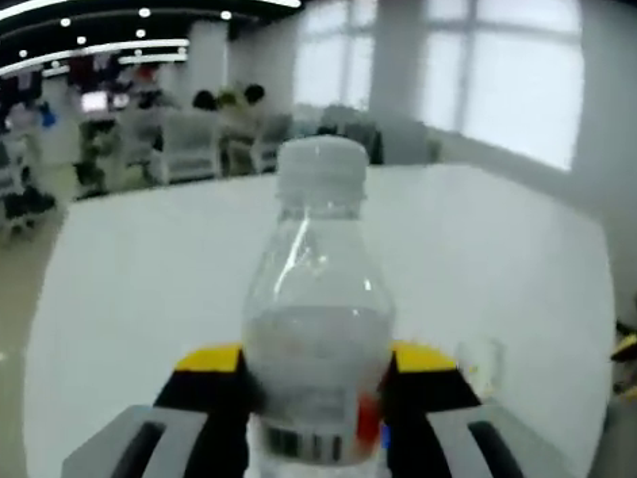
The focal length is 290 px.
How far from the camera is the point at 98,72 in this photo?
1.836m

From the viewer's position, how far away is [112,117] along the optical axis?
6.987 feet

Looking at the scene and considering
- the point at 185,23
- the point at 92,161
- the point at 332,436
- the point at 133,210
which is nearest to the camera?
the point at 332,436

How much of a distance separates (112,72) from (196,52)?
3.129 m

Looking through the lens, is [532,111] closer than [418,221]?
No

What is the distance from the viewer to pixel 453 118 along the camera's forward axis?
7.745 feet

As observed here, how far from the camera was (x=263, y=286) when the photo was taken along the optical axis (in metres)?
0.088

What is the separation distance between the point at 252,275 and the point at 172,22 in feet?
19.686

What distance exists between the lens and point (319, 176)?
0.086m

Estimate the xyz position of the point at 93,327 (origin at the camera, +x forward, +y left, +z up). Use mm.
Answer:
(318, 333, -136)

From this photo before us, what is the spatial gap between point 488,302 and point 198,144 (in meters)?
2.243

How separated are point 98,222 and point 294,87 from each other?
4388 mm

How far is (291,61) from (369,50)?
70.18 inches

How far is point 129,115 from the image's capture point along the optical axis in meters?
2.198

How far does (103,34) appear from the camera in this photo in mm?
3127

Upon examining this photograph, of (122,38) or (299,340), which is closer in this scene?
(299,340)

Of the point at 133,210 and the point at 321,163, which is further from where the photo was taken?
the point at 133,210

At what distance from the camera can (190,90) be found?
4.549m

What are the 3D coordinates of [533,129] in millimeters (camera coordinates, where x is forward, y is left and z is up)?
(1763, -1794, 879)

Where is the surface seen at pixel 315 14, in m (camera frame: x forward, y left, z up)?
(3.477, 0.024, 3.474)

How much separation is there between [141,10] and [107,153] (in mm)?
2880

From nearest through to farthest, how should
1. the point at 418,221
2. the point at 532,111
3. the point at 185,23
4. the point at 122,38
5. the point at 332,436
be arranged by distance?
the point at 332,436 < the point at 418,221 < the point at 532,111 < the point at 122,38 < the point at 185,23

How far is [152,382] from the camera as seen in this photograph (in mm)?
274
